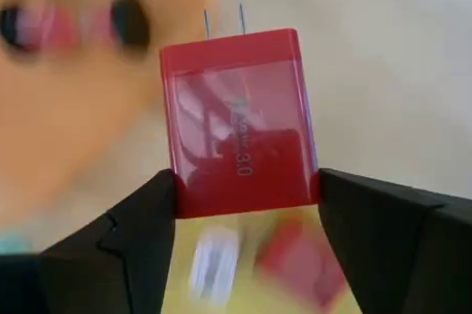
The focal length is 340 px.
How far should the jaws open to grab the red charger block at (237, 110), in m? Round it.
0.04m
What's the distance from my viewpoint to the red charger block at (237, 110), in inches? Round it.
4in
